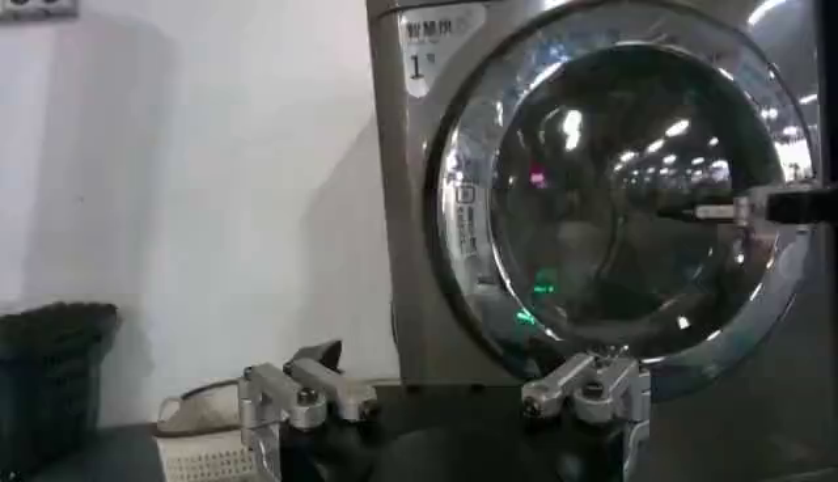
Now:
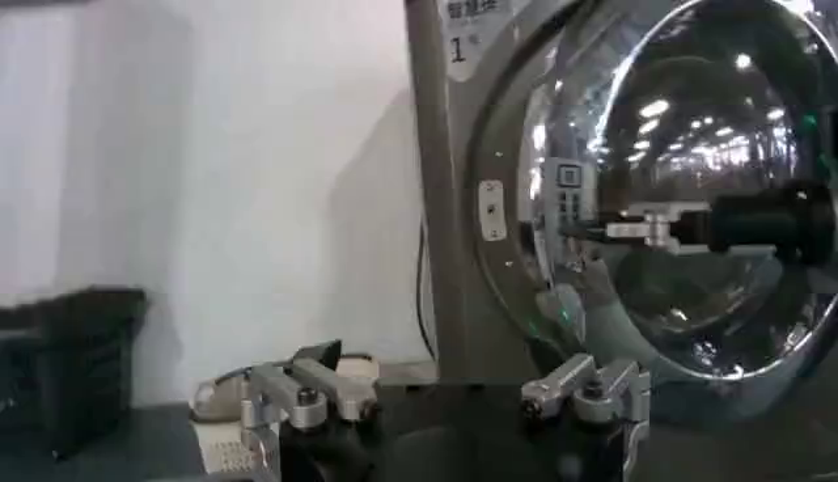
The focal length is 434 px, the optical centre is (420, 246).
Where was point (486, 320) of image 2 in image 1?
[445, 329]
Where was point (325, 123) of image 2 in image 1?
[302, 141]
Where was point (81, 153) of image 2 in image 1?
[55, 168]
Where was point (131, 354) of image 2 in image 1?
[99, 372]
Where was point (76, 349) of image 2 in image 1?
[39, 366]
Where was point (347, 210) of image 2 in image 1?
[323, 226]
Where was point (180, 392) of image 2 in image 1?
[147, 412]
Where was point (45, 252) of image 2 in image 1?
[12, 267]
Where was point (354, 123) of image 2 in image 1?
[330, 141]
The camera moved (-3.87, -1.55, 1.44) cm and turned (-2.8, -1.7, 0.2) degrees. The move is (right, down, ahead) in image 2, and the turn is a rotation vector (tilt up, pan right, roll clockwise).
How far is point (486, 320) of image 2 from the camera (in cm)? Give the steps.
Match in image 1: (445, 329)
Lens distortion: small
With the camera's turn undone = (445, 329) rotated by (2.8, 1.7, -0.2) degrees = (458, 307)
Parallax in x = 458 - 486 = -28 px
Pixels from centre = 458 - 420 = 38 px
Depth = (focal length * move right - pixels from centre * move ahead) / parallax = (434 * (-3.87) - 38 * 1.44) / (-28) = (-1679.58 - 54.72) / (-28) = -1734.3 / (-28) = 61.9 cm
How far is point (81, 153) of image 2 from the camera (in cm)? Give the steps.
Match in image 1: (55, 168)
Lens distortion: small
With the camera's turn undone = (55, 168) rotated by (2.8, 1.7, -0.2) degrees = (73, 149)
Parallax in x = 73 - 81 = -8 px, too small to triangulate
Estimated depth ≈ 135.3 cm
